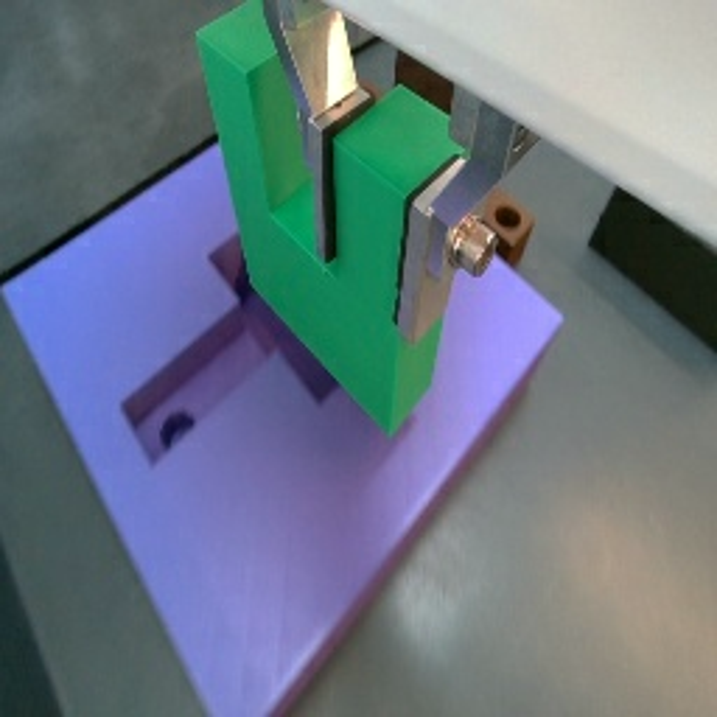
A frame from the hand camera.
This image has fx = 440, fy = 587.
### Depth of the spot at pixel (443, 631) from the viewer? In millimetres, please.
Roughly 228 millimetres from the viewpoint.

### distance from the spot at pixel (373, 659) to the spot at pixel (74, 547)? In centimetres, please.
About 17 centimetres apart.

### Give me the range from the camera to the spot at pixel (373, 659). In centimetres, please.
It's about 22 centimetres away.

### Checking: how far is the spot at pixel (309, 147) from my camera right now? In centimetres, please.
Roughly 13 centimetres from the viewpoint.

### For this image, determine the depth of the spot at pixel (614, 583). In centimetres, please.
Close to 24 centimetres.

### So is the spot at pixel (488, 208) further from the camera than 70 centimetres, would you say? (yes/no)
no

